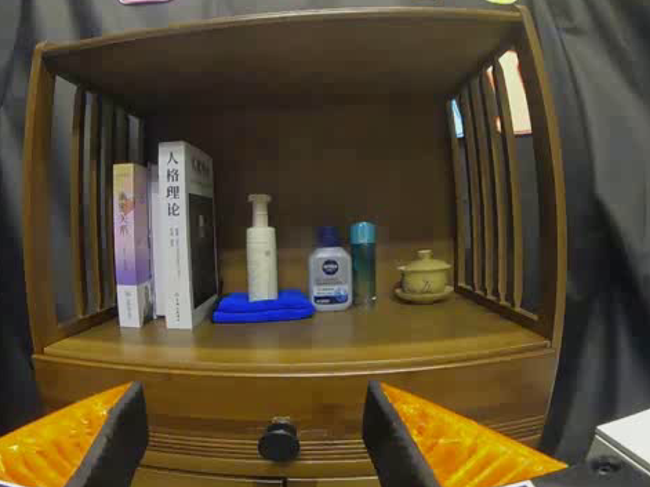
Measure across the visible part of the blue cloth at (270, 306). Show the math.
Real span ≈ 12.8 cm
Endpoints: (215, 309), (311, 304)
Apparent span = √((311 − 215)² + (309 − 304)²) = 96 px
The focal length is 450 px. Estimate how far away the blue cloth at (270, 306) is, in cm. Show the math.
Distance from the camera = focal length × real span / apparent span = 450 × 12.8 / 96 = 60.0 cm
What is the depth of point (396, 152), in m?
0.745
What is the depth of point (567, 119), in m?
1.190
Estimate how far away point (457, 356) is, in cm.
38.3
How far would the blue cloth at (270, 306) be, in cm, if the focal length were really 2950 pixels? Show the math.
Distance from the camera = focal length × real span / apparent span = 2950 × 12.8 / 96 = 393.3 cm
